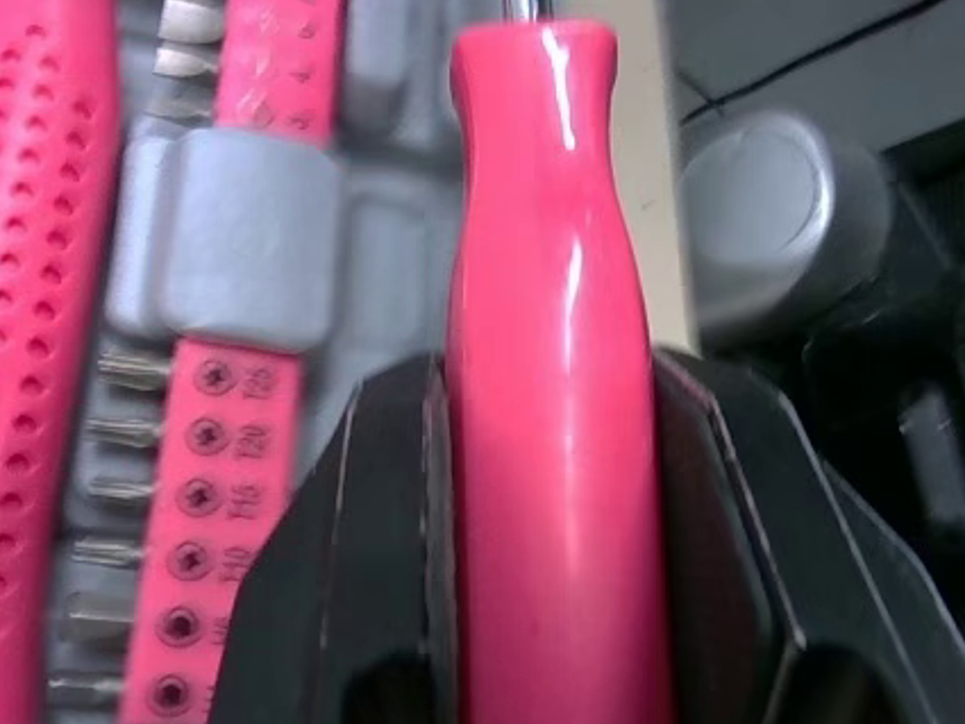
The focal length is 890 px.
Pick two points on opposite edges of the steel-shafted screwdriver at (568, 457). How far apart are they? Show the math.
Physical size ≈ 1.8 cm
Edge pixels: (453, 460), (657, 455)
Size in pixels = sqrt((657 - 453)^2 + (460 - 455)^2) = 204 px
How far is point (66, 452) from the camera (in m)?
0.10
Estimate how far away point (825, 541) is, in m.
0.06
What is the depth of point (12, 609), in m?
0.09
